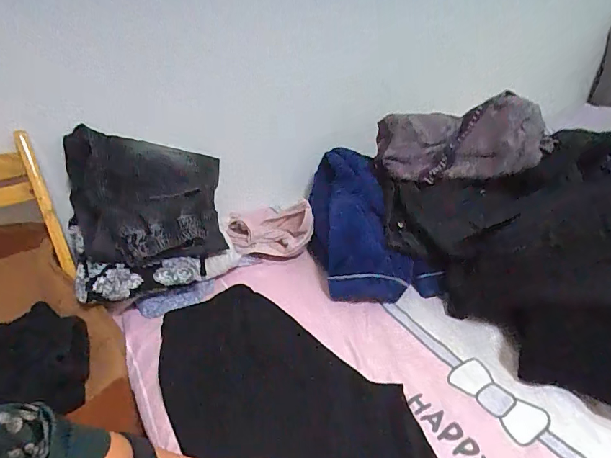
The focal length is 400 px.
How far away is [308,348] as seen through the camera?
677mm

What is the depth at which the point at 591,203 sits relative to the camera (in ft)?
2.225

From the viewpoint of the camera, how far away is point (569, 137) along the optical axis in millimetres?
748

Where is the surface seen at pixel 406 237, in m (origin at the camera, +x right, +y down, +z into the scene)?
(0.211, 0.017, 0.847)

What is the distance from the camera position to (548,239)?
68.7cm

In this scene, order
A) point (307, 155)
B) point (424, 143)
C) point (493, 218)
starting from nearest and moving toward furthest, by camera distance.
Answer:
point (493, 218), point (424, 143), point (307, 155)

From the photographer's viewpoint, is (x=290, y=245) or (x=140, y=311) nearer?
(x=140, y=311)

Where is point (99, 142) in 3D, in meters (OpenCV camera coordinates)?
(-0.421, -0.178, 0.824)

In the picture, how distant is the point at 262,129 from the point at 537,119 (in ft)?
1.763

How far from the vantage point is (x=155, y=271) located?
75.2 centimetres

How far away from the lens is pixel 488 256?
75.3 centimetres

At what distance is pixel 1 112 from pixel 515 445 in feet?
3.616

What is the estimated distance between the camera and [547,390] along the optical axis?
1.984 ft

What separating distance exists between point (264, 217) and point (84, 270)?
1.389 ft

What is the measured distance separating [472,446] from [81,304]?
67.9 cm

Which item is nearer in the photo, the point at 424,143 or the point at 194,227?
the point at 194,227

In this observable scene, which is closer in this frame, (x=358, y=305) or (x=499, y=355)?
(x=499, y=355)

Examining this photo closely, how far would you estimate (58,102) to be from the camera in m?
0.800

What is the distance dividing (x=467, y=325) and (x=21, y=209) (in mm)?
864

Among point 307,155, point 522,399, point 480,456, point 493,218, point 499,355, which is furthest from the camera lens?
point 307,155

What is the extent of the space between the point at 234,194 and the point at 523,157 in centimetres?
82.3

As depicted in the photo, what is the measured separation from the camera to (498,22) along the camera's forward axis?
1041 mm

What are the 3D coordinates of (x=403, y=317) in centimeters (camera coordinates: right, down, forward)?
(18.6, 16.7, 76.1)
